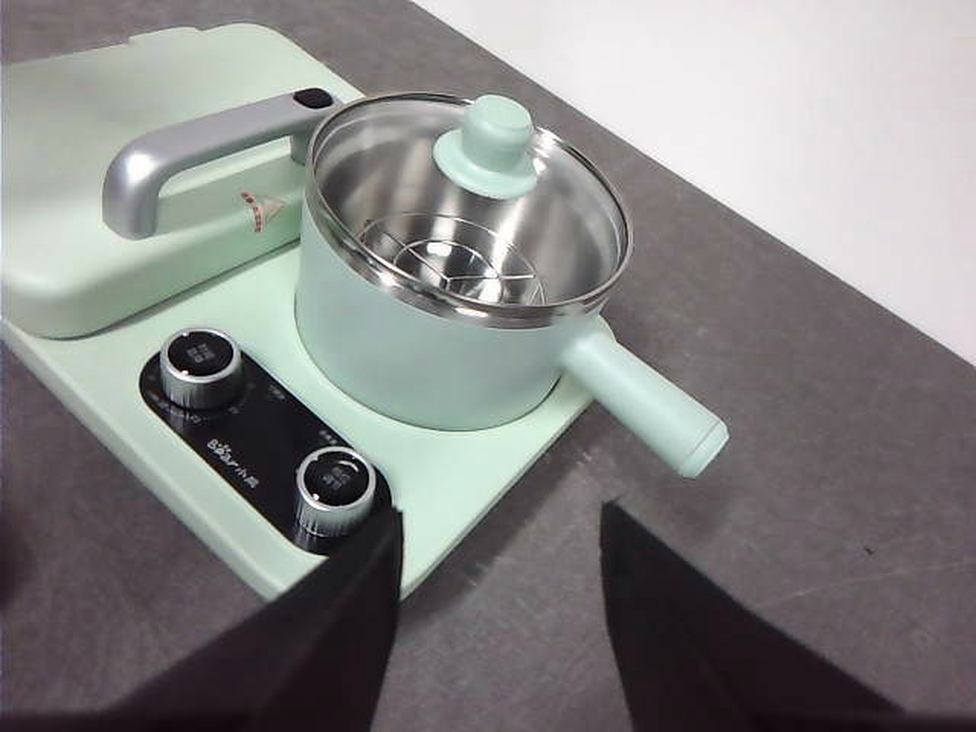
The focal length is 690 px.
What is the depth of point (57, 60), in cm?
39.9
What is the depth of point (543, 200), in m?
0.38
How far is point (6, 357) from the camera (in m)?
0.36
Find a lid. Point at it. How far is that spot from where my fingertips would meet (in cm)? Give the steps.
Where the fingertips would meet: at (505, 528), depth ≈ 12.3 cm
Lid: at (490, 170), depth ≈ 30.4 cm
Ahead = object depth - fingertip depth = 30.4 - 12.3 = 18.1 cm
Right of the fingertips ≈ -0.5 cm
Down from the fingertips ≈ -11.5 cm
Straight-line distance = √(ahead² + right² + down²) = √(18.1² + (-0.5)² + (-11.5)²) = 21.5 cm
